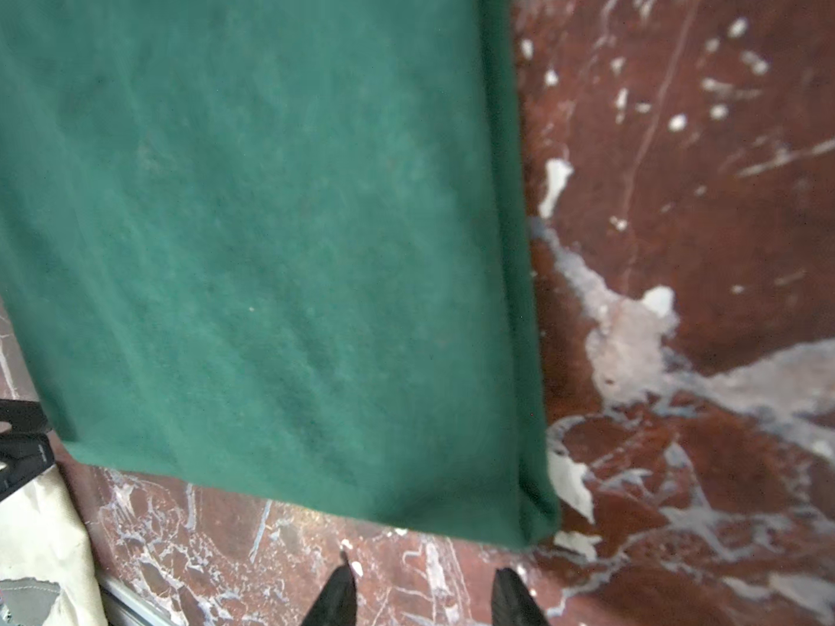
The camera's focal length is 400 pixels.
How far does the hand need to go straight ahead to be even with the green cloth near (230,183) (centimeters)?

4.0

What left-right shift would put the TCP in line with the green cloth (centimeters)? Use signs: + is left.

4.3

In its own camera frame, must the tool tip rise or drop to point straight at the green cloth?

up

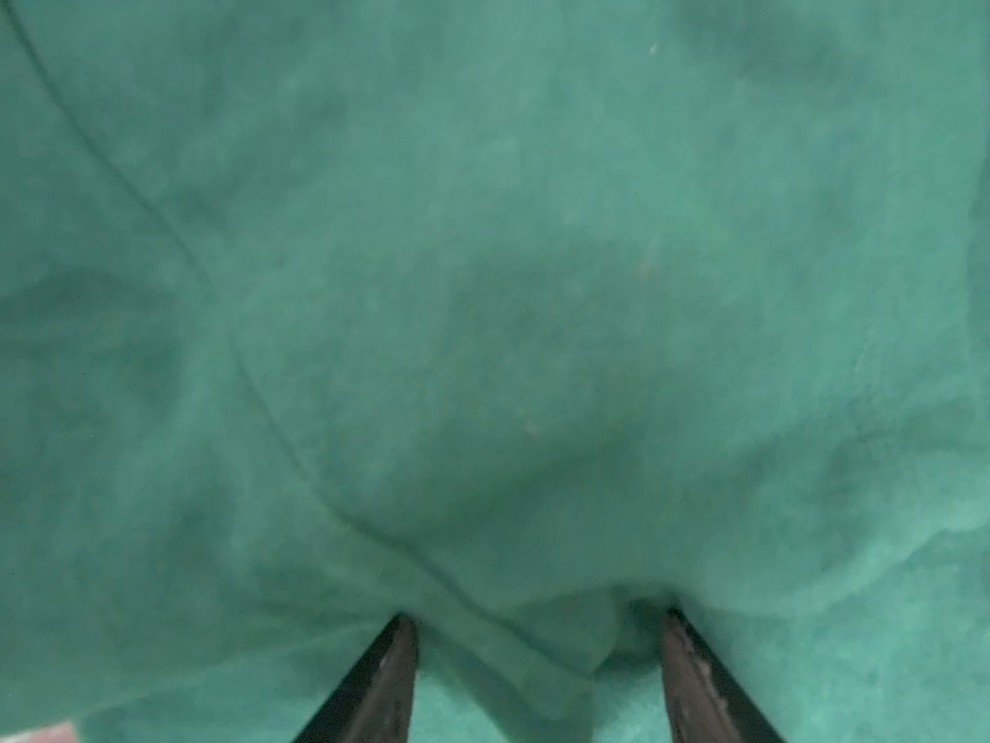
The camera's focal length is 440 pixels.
How far does the hand need to go straight ahead to be even with the green cloth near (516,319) (centimeters)?

2.5

What left-right shift would put the TCP in line with the green cloth (centimeters)? Positive means left.

0.3

In its own camera frame, must the tool tip rise or drop to point straight at the green cloth?

up

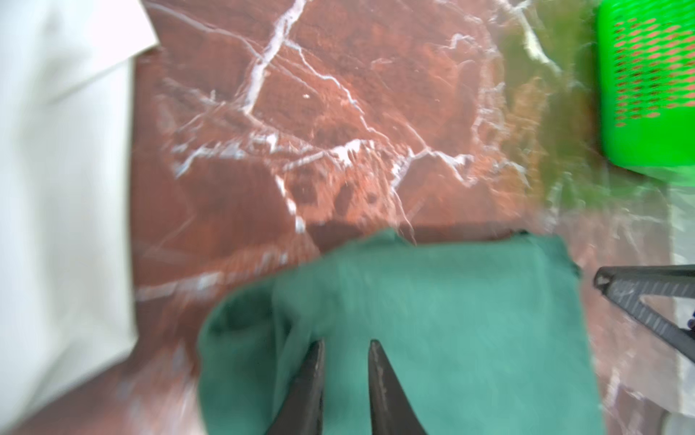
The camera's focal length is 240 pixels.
How far does the hand need to go straight ahead to be even with the green cloth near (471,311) (centimeters)?

4.6

What left-right shift would put the TCP in line with the green cloth (centimeters)? Count left as positive.

-7.8

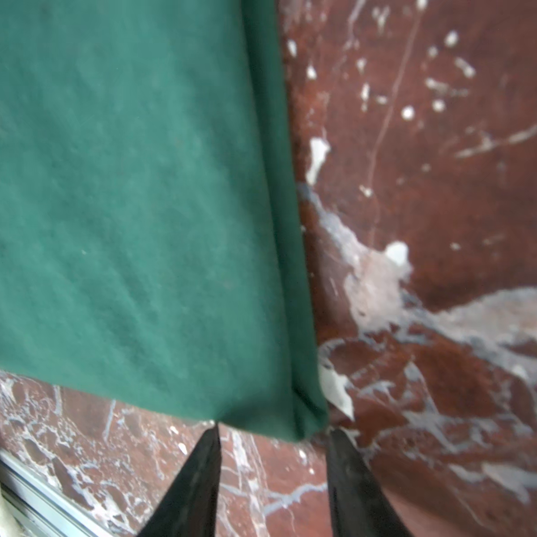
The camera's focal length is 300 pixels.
How far does the hand need to go straight ahead to be even with the green cloth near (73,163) (centimeters)?

3.7

What left-right shift would put the TCP in line with the green cloth (centimeters)? Positive means left.

6.0

